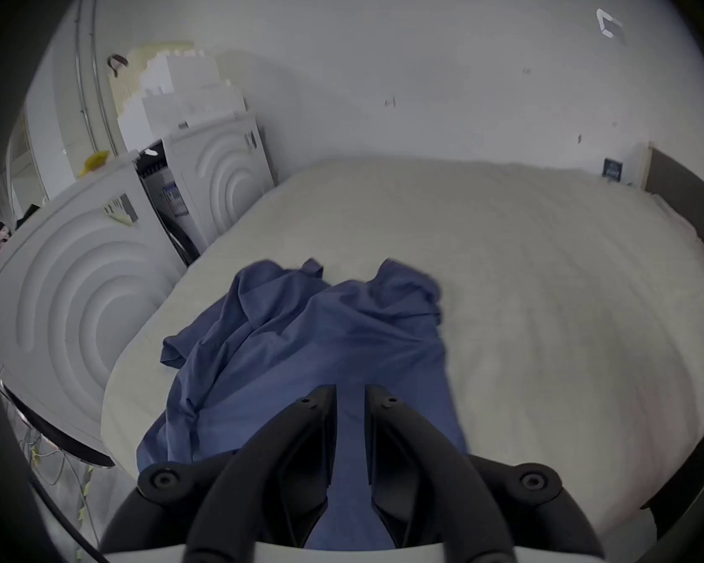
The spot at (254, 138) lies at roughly 34 inches from the camera.
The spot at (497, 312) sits 11 inches from the camera.
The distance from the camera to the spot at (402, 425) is 3 inches.
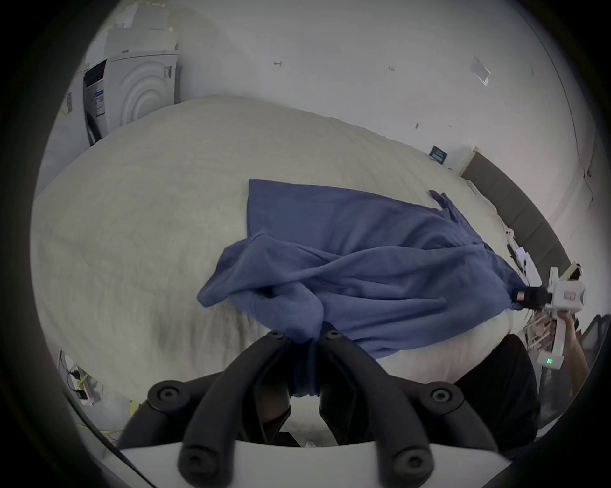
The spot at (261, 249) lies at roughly 6 inches from the camera.
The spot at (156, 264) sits 5 inches from the camera.
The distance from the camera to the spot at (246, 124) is 16 inches.
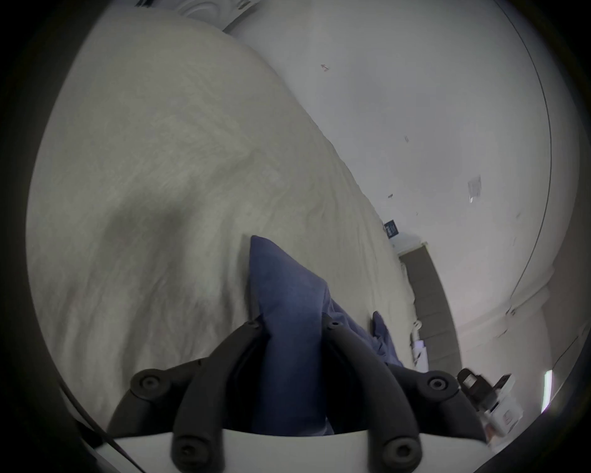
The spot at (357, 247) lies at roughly 15 inches from the camera.
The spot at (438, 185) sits 41 inches from the camera.
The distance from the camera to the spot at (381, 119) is 34 inches.
